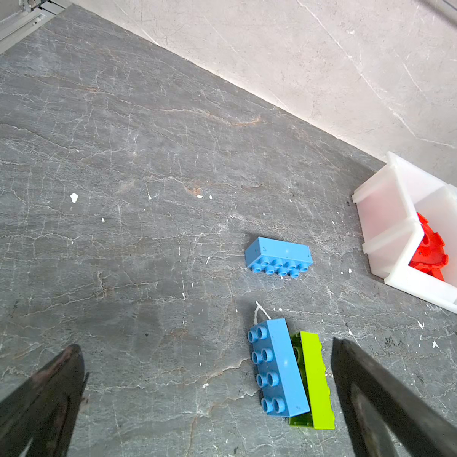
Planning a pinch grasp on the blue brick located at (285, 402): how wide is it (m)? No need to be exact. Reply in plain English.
Around 0.03 m across.
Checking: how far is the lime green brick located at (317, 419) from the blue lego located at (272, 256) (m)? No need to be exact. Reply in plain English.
That's roughly 0.12 m.
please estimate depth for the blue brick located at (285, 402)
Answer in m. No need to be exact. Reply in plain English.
The depth is 0.19 m.
